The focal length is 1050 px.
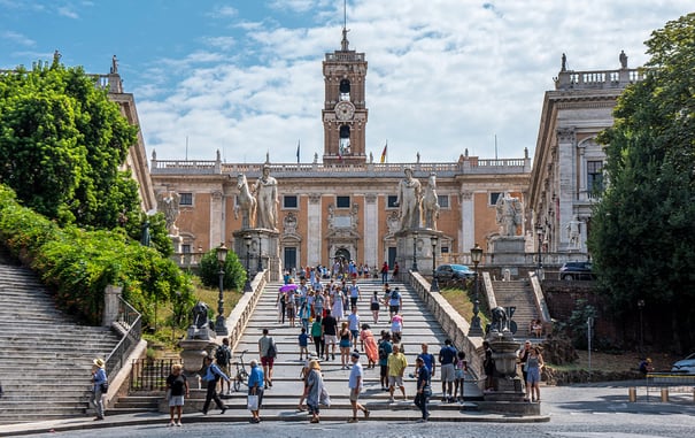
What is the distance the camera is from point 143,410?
2303cm

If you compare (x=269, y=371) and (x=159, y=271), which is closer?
(x=269, y=371)

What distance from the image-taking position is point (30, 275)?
32.2 m

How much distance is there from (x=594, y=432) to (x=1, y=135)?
26.4 meters

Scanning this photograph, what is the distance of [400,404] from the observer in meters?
23.2

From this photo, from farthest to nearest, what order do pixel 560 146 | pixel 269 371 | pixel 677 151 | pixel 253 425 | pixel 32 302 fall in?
1. pixel 560 146
2. pixel 677 151
3. pixel 32 302
4. pixel 269 371
5. pixel 253 425

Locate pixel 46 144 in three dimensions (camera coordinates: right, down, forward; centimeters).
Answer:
(-1099, -273, 3831)

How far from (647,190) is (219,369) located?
21013 millimetres

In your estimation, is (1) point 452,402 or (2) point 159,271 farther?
(2) point 159,271

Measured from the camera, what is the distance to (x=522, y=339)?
3859cm

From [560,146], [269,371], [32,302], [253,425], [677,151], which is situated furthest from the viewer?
[560,146]

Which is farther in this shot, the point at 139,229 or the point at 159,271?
the point at 139,229

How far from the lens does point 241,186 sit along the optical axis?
148ft

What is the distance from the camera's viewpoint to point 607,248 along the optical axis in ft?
129

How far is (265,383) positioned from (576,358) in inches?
568

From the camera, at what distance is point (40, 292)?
30.8 meters

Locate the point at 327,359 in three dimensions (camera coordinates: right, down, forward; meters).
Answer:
(-0.54, 3.86, 28.91)

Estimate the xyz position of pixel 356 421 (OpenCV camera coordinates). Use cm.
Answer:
(19, 416, 2156)

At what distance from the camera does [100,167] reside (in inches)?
1644

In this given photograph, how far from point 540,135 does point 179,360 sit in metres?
47.3

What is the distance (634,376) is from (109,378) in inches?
721

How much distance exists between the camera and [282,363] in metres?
28.0

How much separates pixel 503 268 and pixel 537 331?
29.4 feet
